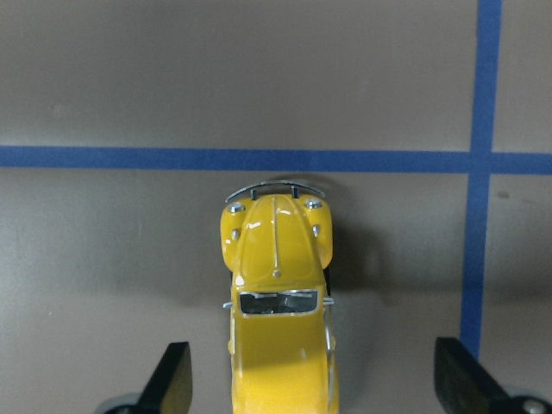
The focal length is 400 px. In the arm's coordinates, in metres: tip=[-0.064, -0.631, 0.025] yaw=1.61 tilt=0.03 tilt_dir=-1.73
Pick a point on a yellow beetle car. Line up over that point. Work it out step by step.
Yellow beetle car: at (281, 319)
Going straight down, the gripper lands at: (309, 351)
Offset right in the picture ≈ -0.011 m
Offset up in the picture ≈ 0.014 m
Picture right, in the arm's axes = (cos(yaw), sin(yaw)) = (cos(1.61), sin(1.61)) = (-0.039, 0.999)
Picture up, in the arm's axes = (-sin(yaw), cos(yaw)) = (-0.999, -0.039)
Move = offset right × picture right + offset up × picture up = -0.011 × (-0.039, 0.999) + 0.014 × (-0.999, -0.039) = (-0.014, -0.012) m
Target = tip + move = (-0.064, -0.631) + (-0.014, -0.012) = (-0.078, -0.643) m
Length of the move = √((-0.014)² + (-0.012)²) = 0.018 m
Lined up before moving (within 0.02 m)? 0.018 < 0.02, so yes
